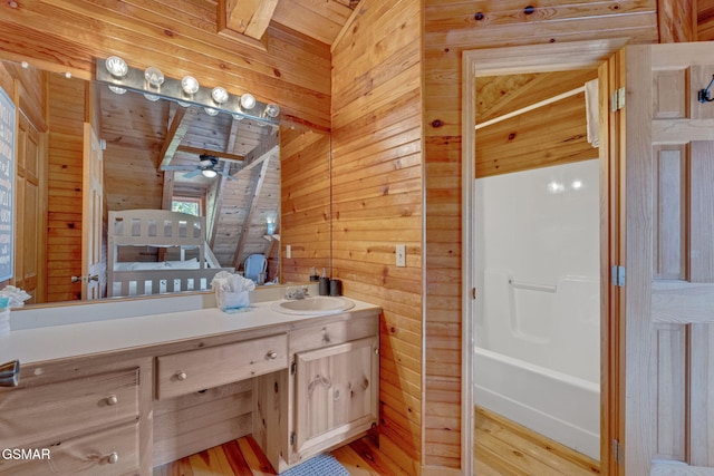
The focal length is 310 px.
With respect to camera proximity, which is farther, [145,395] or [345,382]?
[345,382]

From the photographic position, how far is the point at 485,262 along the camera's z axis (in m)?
2.77

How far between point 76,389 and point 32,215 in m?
0.81

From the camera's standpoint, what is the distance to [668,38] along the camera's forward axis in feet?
4.55

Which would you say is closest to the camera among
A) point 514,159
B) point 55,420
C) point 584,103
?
point 55,420

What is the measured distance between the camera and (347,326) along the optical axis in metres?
1.66

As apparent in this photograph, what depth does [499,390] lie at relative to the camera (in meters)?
2.10

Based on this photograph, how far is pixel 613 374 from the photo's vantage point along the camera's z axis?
1340 mm

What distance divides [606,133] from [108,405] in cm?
225

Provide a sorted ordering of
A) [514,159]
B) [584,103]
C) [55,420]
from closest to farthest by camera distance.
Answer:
[55,420]
[584,103]
[514,159]

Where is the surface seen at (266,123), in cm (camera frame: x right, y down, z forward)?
(-58, -74, 200)

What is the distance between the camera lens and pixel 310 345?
1537 millimetres

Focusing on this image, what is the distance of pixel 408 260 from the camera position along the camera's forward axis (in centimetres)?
159

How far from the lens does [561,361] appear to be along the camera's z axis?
7.47ft

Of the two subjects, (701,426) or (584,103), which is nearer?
(701,426)

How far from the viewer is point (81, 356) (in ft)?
3.34

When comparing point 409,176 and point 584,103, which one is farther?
point 584,103

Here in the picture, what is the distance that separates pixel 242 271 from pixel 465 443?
1.50 m

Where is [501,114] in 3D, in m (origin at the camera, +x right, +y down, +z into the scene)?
(1.19, -1.02, 2.55)

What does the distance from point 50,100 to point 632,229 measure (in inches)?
101

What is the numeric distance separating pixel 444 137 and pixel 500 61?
0.43 meters

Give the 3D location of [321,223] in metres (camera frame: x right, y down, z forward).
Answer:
(-0.25, -0.10, 2.22)

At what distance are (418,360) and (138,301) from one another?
1.43 metres
